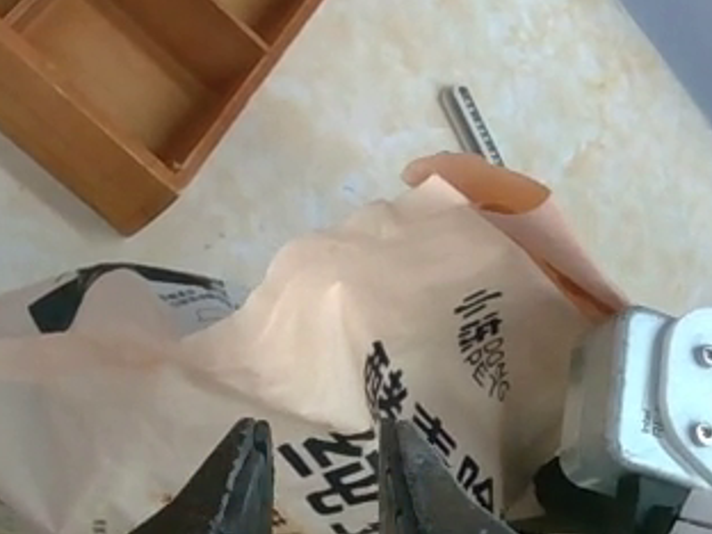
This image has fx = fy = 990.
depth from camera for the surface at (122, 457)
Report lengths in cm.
24.0 cm

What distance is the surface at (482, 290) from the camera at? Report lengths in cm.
24.7 cm

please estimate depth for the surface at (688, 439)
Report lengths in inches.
8.7 in

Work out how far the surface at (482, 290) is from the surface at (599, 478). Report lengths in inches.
2.1 in

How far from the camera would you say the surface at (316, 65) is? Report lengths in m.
0.511 m

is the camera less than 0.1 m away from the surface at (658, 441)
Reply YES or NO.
NO

